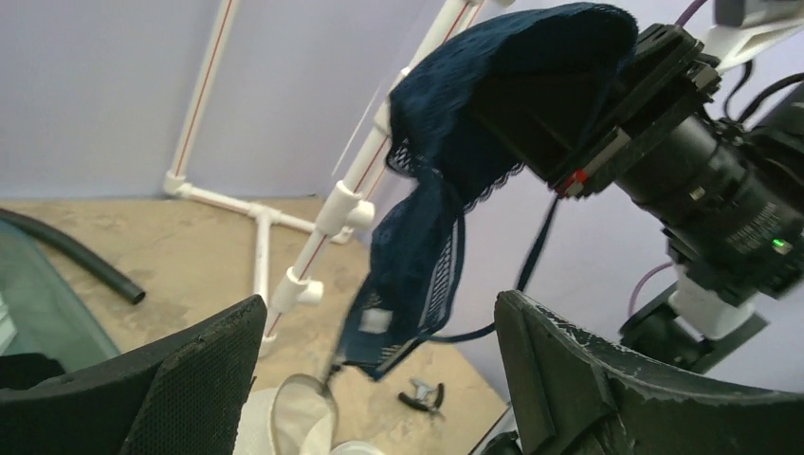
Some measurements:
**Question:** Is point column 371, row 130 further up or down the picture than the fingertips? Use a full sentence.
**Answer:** In the picture, point column 371, row 130 appears further up.

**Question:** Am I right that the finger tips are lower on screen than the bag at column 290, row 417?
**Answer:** No.

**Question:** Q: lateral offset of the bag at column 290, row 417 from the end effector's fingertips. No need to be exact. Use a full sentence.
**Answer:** The off-center distance of the bag at column 290, row 417 from the gripper centerline is 140mm left.

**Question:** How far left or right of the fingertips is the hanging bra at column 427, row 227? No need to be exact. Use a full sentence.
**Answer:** Centering the tool tip on the hanging bra at column 427, row 227 calls for a sideways translation of 19mm right.

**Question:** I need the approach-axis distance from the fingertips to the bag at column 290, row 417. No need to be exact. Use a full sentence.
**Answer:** To be level with the bag at column 290, row 417, the gripper must still advance 90mm.

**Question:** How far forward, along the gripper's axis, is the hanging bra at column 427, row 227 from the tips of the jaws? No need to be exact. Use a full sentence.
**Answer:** The axial distance from the jaws to the hanging bra at column 427, row 227 is 78mm.

